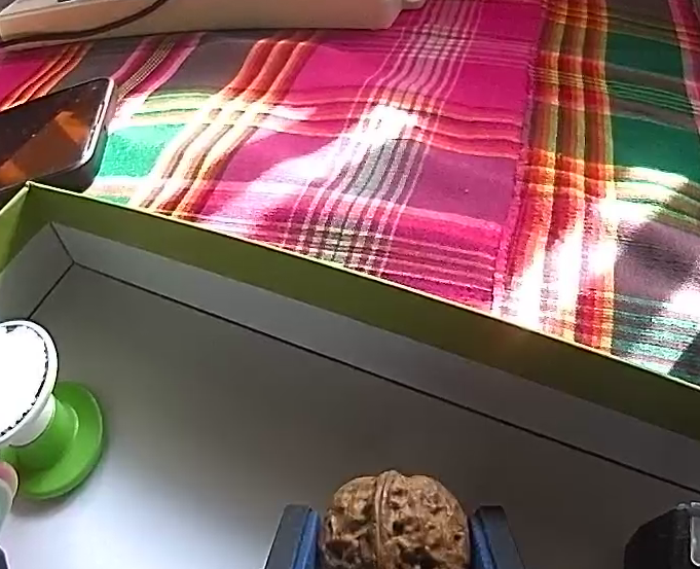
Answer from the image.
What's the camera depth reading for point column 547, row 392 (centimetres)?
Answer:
12.2
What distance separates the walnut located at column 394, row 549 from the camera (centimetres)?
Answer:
10.0
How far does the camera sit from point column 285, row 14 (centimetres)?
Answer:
28.6
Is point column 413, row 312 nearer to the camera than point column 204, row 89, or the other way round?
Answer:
point column 413, row 312
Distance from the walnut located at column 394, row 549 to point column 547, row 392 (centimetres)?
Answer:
4.6
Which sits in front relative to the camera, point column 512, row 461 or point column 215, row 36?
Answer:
point column 512, row 461
